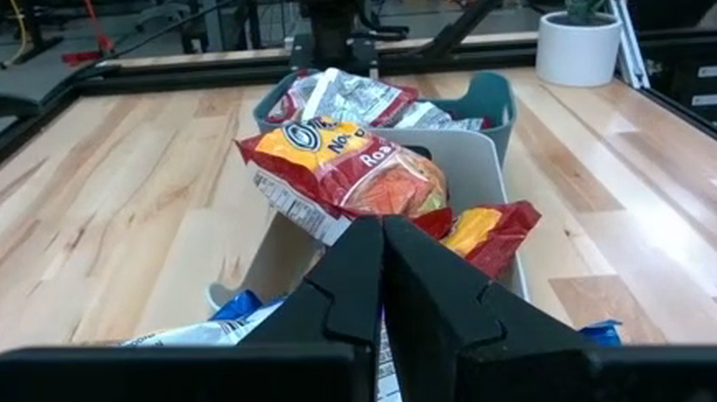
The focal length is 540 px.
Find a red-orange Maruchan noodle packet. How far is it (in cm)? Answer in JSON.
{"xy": [335, 175], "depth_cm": 27.3}
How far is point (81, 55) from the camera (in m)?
4.017
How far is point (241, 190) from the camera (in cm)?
48.2
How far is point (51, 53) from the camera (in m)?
4.194
